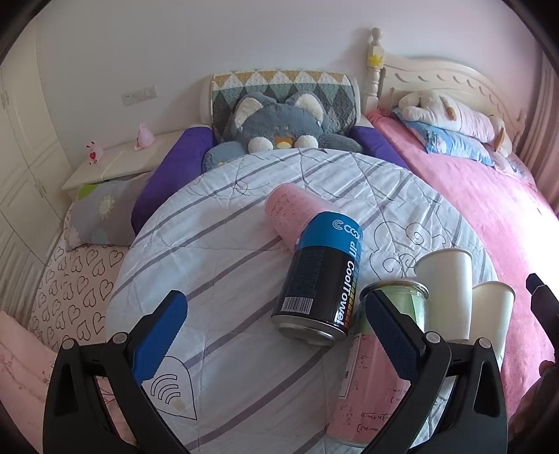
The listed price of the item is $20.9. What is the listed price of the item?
The listed price is $20.9.
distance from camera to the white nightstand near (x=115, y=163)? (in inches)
~37.5 inches
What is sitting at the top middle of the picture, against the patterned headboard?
It is a grey plush toy with big ears.
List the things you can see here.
Cans, white cylinders, plush toys, beds, pillows, cabinet, gripper
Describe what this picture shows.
A black gripper reaches over a white surface with striped and heart patterns that holds several cylindrical containers, in a bedroom with soft toys and a pink bed.
